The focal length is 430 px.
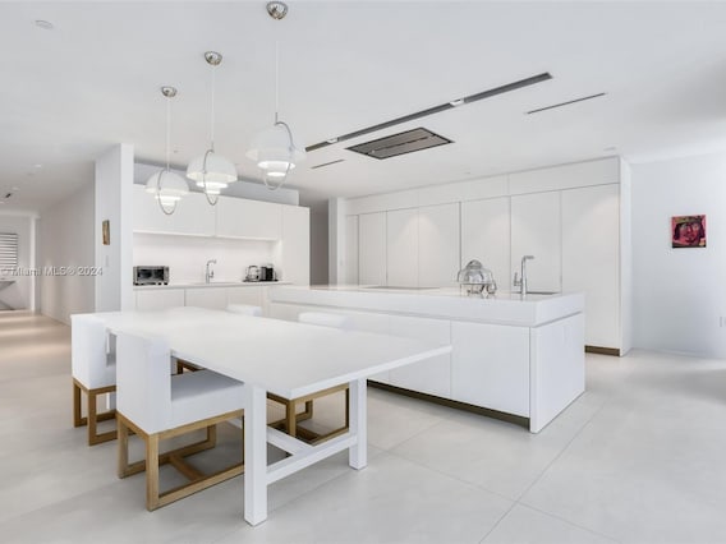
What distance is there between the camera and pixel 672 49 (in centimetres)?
279

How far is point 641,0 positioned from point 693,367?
4.33m

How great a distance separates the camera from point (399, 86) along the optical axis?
324 centimetres

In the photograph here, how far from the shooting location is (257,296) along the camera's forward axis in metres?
6.05

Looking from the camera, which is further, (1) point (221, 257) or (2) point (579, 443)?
(1) point (221, 257)

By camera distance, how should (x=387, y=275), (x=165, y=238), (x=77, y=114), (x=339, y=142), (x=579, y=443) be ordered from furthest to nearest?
(x=387, y=275) > (x=165, y=238) > (x=339, y=142) > (x=77, y=114) > (x=579, y=443)

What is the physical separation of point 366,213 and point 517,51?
5459mm

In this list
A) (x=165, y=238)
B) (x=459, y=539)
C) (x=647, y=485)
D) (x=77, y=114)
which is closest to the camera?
(x=459, y=539)

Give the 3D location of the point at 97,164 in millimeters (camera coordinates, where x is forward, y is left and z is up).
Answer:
(5349, 3410, 1387)

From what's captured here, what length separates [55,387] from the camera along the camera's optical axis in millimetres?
3926

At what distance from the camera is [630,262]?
5984 mm

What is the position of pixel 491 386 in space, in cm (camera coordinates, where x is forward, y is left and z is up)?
(318, -94, -84)

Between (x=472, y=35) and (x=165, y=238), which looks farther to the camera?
(x=165, y=238)

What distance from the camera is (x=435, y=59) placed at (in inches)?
112

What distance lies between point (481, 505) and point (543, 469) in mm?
587

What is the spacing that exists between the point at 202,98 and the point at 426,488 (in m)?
3.23

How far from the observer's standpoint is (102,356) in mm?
2722

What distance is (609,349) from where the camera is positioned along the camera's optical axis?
18.4 feet

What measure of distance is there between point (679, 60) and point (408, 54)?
185cm

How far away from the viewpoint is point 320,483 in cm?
225

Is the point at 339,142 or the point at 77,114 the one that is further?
the point at 339,142

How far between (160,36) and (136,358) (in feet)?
6.12

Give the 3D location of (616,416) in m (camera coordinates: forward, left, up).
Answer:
(3.31, -1.92, -1.10)
